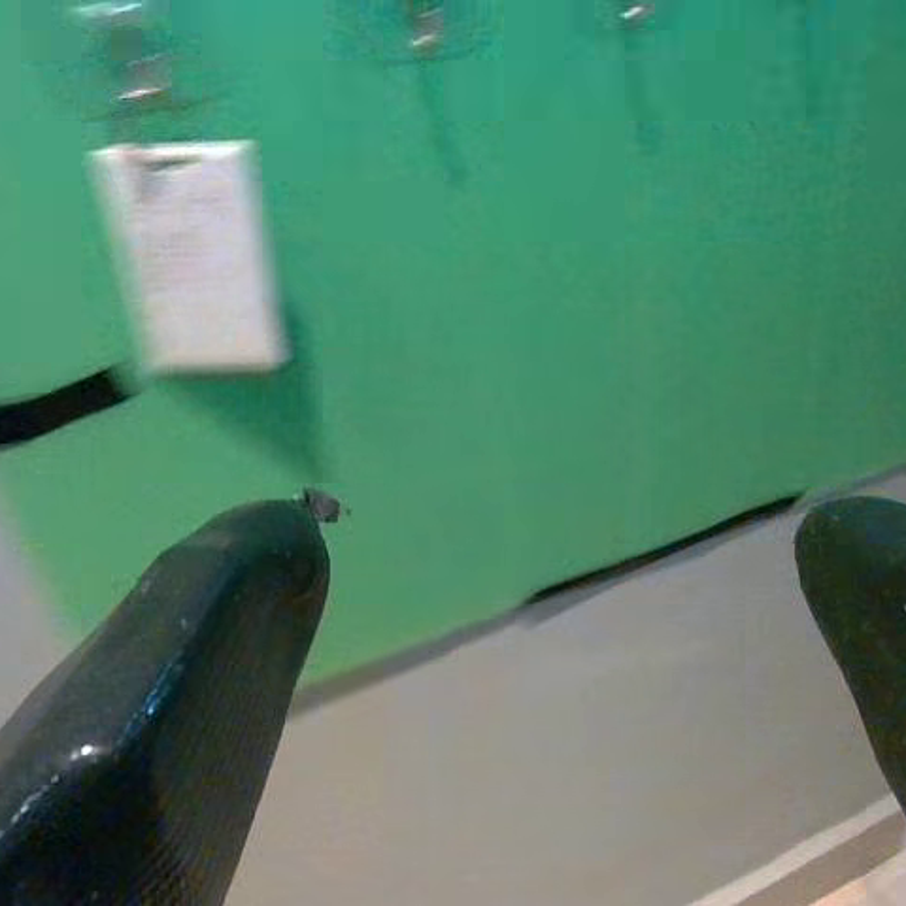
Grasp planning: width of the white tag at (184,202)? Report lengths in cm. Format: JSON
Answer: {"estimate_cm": 4.8}
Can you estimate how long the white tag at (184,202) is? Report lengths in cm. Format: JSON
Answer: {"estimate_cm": 7.6}
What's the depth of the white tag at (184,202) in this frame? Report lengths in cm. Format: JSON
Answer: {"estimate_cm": 25.0}
